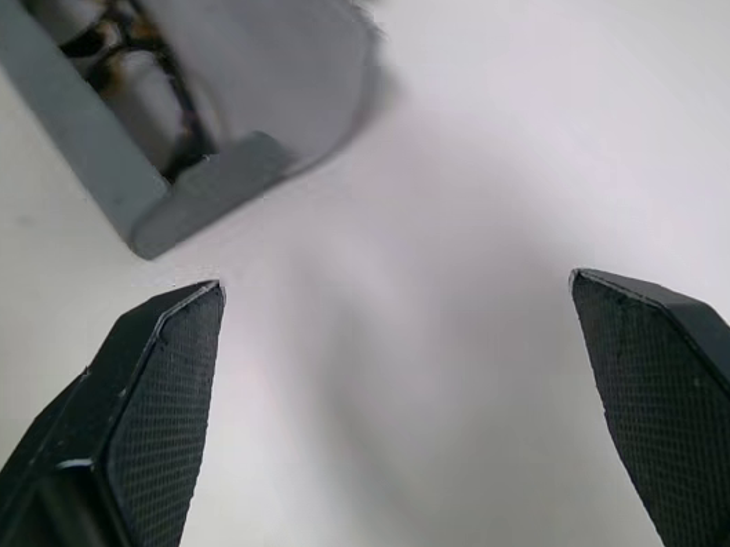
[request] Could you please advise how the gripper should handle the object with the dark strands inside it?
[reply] Grip it gently by its grey outer edge, taking care not to snag the dark strands inside.
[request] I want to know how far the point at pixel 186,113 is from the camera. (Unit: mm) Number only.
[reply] 209
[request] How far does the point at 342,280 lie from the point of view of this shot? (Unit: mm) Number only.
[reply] 181
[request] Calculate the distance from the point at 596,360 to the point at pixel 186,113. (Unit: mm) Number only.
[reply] 176
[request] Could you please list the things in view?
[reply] In view are two black textured gripper fingers, a grey object with dark strands inside, and a pale, whitish surface.
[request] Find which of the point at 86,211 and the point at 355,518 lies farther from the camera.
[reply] point at 86,211
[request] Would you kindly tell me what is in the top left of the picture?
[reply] It is a grey, open-sided object with a rounded corner and dark, cable-like strands inside, though I can't tell exactly what it is.
